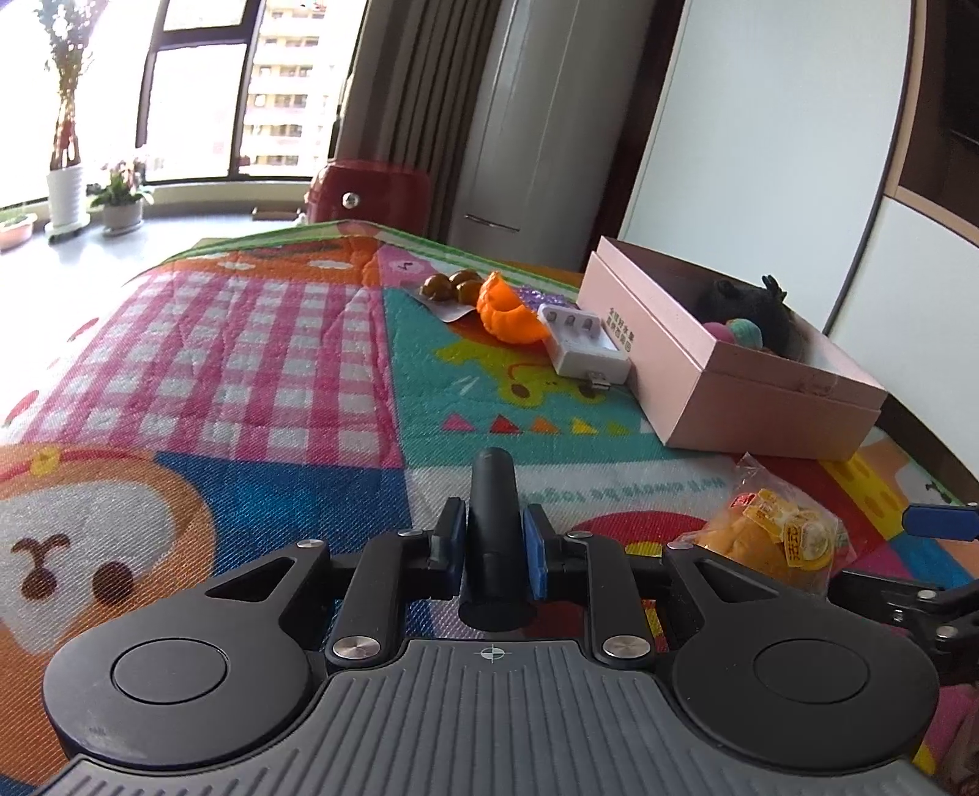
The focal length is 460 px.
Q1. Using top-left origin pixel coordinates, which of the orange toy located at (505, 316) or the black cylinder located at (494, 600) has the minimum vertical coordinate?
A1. The orange toy

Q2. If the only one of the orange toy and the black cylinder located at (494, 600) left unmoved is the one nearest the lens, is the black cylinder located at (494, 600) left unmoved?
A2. Yes

